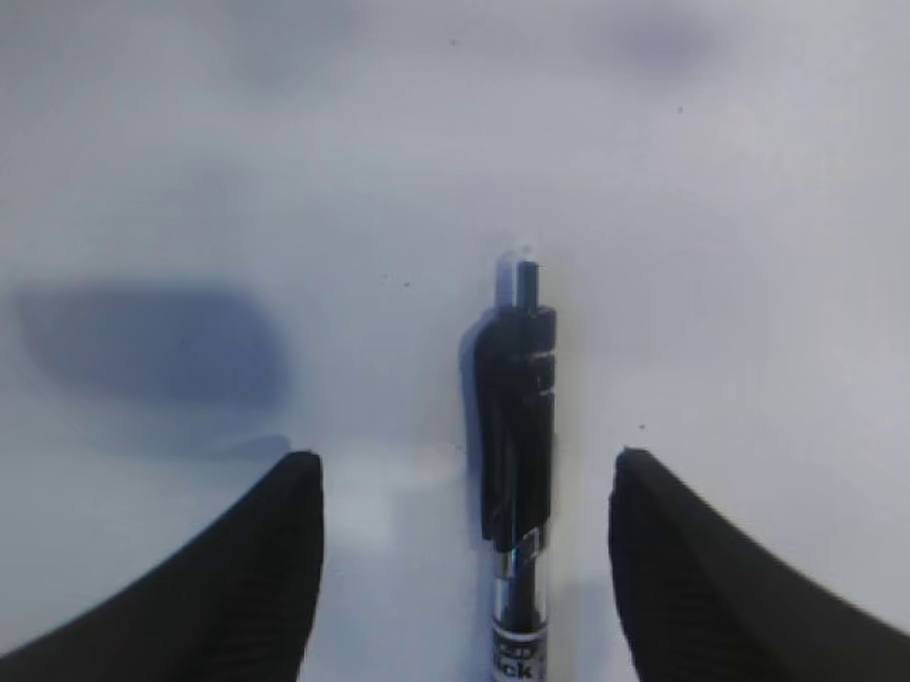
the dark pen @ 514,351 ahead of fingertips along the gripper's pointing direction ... 1.9 cm
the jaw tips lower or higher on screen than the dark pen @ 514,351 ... lower
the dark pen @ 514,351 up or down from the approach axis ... up
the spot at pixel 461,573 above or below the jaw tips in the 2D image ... below
